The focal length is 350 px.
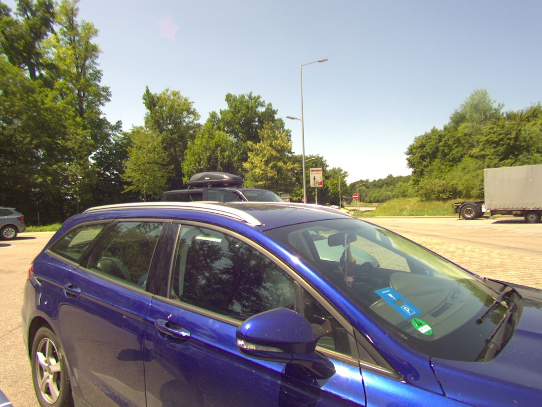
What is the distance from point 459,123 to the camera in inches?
1994

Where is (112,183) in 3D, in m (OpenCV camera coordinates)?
(-18.62, -2.26, 39.82)

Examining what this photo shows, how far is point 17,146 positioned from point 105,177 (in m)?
12.9

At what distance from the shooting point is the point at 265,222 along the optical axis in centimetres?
256

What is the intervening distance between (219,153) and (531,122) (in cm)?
3532

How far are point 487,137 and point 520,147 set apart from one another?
2.99 metres

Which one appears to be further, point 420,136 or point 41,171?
point 420,136

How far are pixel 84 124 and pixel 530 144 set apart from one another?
44519 millimetres

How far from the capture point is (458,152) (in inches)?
1888

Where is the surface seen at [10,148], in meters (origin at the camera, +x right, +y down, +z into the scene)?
(-20.80, -4.28, 26.54)

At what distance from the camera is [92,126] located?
34598mm

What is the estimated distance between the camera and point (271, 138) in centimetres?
2541

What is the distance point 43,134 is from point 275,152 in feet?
59.8

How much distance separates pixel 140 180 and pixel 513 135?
3692 centimetres

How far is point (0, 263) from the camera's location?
893cm

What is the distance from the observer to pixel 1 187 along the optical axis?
2548cm

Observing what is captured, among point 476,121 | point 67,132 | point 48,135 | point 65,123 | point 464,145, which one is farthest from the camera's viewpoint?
point 464,145

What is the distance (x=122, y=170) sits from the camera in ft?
121

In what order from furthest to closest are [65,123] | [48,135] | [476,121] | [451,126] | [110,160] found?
[451,126], [476,121], [110,160], [65,123], [48,135]

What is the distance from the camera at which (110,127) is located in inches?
1650

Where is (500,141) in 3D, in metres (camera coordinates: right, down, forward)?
(24.13, -6.30, 38.13)

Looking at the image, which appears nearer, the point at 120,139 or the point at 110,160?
the point at 110,160
